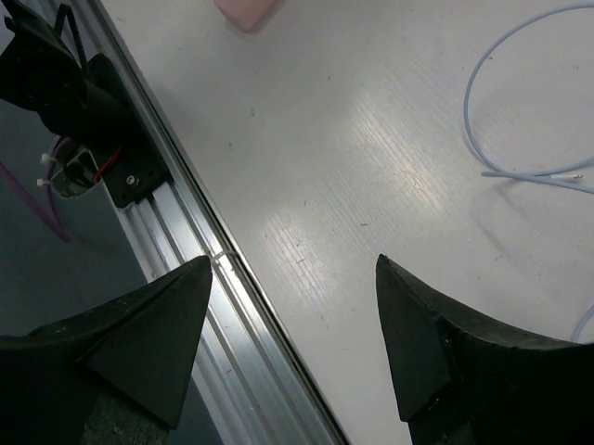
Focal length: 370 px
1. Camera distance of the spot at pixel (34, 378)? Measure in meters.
0.054 m
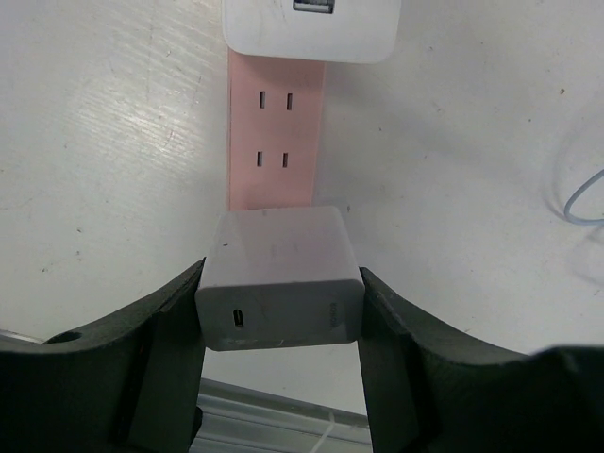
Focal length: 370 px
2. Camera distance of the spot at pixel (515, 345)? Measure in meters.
0.303 m
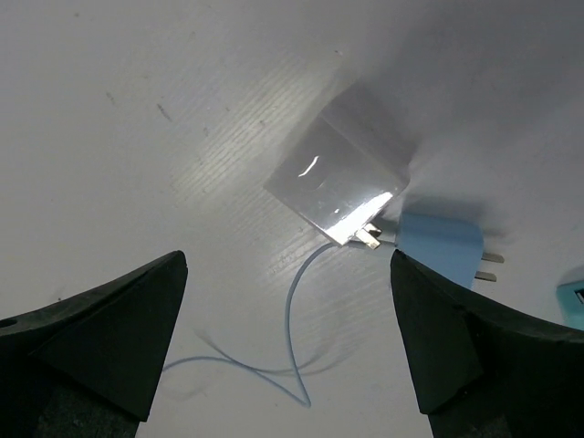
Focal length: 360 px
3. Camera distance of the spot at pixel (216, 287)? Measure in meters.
0.275 m
